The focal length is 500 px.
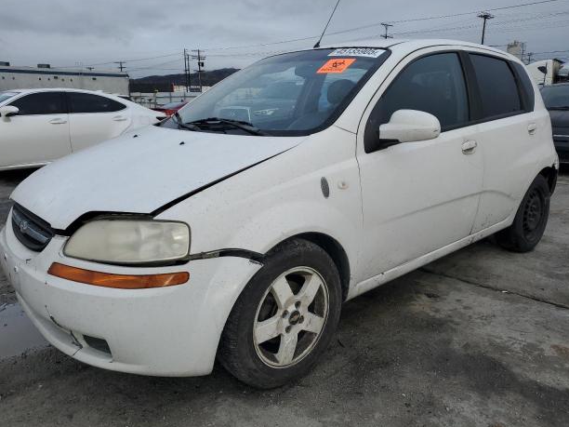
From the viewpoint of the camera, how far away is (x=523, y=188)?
378cm

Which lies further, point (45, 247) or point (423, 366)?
point (423, 366)

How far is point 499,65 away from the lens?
367 centimetres

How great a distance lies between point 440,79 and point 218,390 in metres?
2.23

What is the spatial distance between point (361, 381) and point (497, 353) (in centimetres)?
79

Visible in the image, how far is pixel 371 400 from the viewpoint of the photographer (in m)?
2.22

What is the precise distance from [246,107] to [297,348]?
1.39m

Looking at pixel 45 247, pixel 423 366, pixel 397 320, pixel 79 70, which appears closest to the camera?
pixel 45 247

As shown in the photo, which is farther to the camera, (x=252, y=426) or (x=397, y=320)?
(x=397, y=320)

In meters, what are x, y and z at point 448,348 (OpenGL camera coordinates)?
(0.88, -0.72, -2.66)

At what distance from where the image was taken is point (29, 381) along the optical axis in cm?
238

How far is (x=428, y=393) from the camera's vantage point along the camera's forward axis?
2.27 m

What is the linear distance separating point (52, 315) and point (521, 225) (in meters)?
3.49

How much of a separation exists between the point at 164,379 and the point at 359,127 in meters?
1.55

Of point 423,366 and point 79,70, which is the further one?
point 79,70

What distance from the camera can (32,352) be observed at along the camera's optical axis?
2.65 m

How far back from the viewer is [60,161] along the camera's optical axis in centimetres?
268

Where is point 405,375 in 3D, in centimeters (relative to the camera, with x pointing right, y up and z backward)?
(59, -78, -241)

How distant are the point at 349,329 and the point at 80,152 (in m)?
1.84

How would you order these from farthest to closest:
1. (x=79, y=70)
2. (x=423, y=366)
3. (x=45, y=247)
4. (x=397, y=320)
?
(x=79, y=70), (x=397, y=320), (x=423, y=366), (x=45, y=247)

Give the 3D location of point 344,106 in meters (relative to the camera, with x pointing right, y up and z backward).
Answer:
(0.30, 0.54, -2.50)

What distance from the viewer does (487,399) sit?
223cm

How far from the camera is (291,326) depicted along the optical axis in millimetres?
2246
